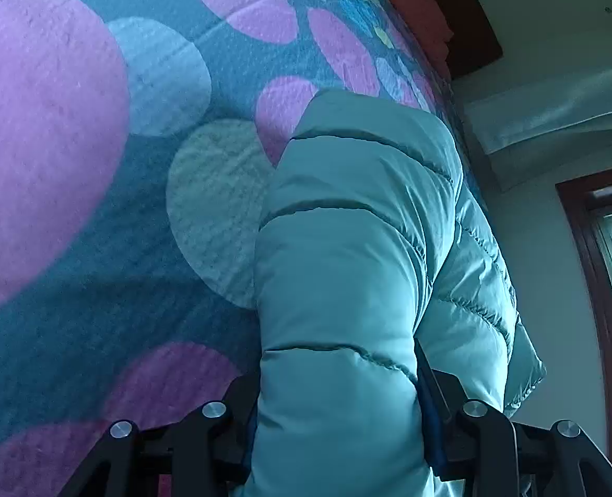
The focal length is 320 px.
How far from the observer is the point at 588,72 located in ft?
1.723

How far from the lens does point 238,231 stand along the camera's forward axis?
0.172 metres

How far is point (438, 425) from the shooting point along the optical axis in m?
0.072

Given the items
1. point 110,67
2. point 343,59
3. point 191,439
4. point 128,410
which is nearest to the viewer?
point 191,439

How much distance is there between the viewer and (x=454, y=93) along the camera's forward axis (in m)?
1.451

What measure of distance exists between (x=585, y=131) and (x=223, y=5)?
1054mm

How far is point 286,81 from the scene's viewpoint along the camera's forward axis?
238 millimetres

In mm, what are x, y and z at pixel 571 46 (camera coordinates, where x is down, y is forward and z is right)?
(-1152, 1025, 1363)

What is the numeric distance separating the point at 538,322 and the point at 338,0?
0.855 metres

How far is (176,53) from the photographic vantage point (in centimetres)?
15.8

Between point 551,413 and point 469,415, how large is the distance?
2.507ft

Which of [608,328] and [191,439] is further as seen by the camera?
[608,328]

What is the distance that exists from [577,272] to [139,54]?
97.2cm

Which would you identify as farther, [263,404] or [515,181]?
[515,181]

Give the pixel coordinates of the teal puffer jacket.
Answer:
[346,298]

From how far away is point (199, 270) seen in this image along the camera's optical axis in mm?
147

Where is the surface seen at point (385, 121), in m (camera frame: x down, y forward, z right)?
(-0.058, 0.134, 0.034)

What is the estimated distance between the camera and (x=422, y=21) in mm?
985
